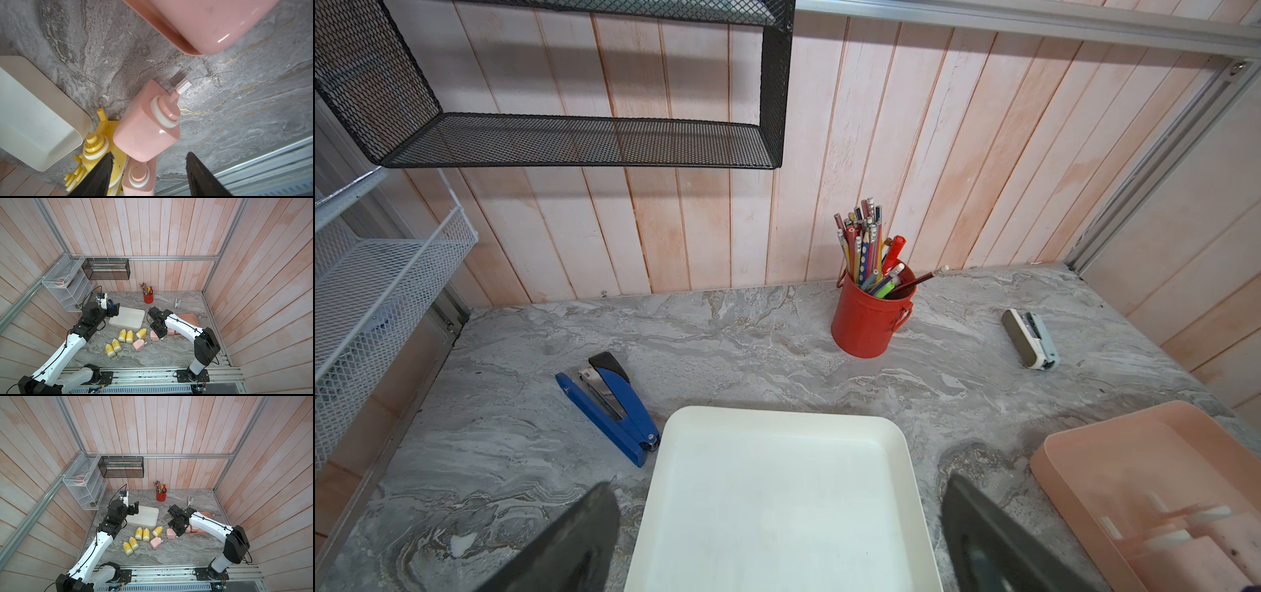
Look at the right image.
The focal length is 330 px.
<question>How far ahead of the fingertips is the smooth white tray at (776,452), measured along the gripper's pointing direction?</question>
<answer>approx. 21 cm</answer>
